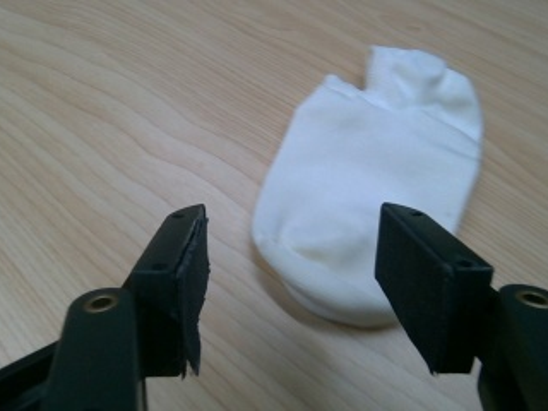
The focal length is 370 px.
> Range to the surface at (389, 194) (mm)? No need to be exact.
159
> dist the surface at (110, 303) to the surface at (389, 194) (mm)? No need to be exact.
124
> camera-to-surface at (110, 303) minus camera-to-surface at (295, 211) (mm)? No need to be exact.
-87
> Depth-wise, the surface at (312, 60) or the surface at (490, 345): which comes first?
surface at (490, 345)
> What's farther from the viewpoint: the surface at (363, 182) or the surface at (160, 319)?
surface at (363, 182)
